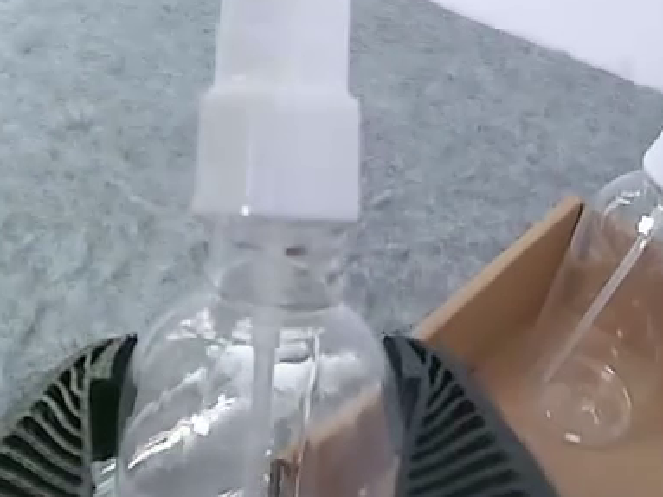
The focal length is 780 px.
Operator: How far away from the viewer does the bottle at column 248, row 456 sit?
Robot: Maybe 10.6 centimetres.
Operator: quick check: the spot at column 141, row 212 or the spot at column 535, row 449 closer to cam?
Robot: The spot at column 535, row 449, it seems.
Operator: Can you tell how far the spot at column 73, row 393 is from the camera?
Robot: It's roughly 10.5 centimetres from the lens.
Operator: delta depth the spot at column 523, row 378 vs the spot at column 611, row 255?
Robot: Around 6.7 centimetres deeper.
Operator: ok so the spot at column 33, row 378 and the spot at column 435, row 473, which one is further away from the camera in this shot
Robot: The spot at column 33, row 378 sits farther back.
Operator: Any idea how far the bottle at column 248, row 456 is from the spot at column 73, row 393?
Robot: My estimate is 2.5 centimetres.
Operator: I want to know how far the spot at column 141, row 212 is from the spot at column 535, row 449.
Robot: That's roughly 19.4 centimetres.
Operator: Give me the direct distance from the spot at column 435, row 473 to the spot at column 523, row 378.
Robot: They're about 22.3 centimetres apart.
